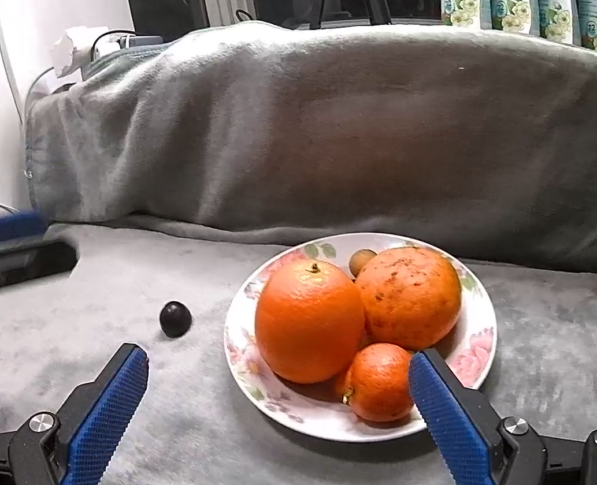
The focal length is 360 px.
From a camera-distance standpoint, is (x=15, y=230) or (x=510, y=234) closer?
(x=15, y=230)

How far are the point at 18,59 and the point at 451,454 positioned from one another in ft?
2.19

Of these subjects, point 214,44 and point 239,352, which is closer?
point 239,352

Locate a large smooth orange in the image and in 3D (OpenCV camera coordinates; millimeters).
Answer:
(310, 320), at (6, 39, 175)

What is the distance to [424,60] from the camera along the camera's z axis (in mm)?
224

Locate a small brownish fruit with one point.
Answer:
(360,258)

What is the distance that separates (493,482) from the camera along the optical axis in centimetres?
5.7

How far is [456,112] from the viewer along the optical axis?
0.23 m

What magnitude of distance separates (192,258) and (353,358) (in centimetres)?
21.6

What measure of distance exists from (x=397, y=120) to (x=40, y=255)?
0.817 ft

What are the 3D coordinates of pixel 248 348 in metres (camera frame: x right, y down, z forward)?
(-0.032, 0.067, 0.218)

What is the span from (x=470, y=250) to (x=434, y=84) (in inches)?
5.84

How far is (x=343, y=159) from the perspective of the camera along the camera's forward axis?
287 mm

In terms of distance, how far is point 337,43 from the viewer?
0.24m

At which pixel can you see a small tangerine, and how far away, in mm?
(381, 383), 153 mm

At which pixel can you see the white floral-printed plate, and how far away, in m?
[482,344], 0.189 m

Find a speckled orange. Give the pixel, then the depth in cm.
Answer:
[408, 297], 19.3 cm

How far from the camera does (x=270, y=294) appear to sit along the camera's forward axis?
18.9cm

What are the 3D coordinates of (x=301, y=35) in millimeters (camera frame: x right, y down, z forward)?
(5, -169, 255)

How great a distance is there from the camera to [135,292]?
0.32 metres

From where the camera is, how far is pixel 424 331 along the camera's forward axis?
7.51 inches

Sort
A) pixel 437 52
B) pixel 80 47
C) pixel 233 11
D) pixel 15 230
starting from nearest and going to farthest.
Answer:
pixel 15 230, pixel 437 52, pixel 80 47, pixel 233 11
